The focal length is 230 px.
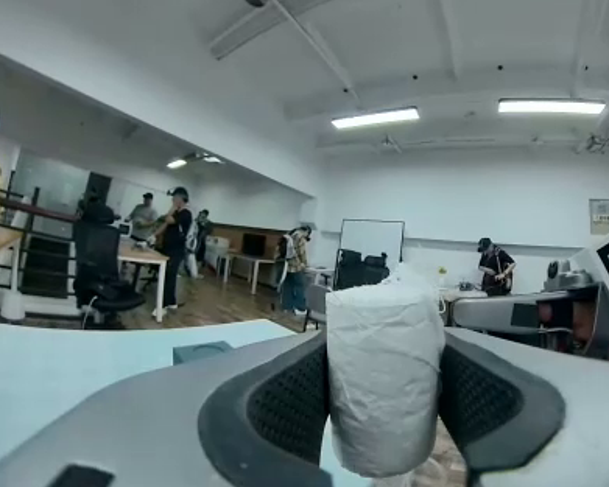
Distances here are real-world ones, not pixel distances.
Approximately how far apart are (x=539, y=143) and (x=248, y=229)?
21.126 feet

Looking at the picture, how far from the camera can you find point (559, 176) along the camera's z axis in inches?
79.97

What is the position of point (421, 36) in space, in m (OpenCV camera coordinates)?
(1.113, -2.292, 1.768)

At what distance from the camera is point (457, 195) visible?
10.186 ft

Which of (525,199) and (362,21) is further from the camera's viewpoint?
(525,199)

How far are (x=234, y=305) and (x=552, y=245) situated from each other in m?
5.033

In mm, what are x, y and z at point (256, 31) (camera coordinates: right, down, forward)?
(-751, -2413, 2232)

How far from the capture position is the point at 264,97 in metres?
3.513

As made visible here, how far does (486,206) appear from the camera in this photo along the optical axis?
279.5 cm

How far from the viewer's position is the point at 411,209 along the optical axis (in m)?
3.586

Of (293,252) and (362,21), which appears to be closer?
(362,21)

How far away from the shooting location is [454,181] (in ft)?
10.308

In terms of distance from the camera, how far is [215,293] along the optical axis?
454.7 cm

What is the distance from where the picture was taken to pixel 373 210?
4.052 meters

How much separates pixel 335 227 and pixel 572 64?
4521 millimetres

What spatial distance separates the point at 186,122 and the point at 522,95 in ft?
14.089

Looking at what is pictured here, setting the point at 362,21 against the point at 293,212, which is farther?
the point at 293,212

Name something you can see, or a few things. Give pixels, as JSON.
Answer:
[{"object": "small white wrapped roll", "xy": [385, 371]}]
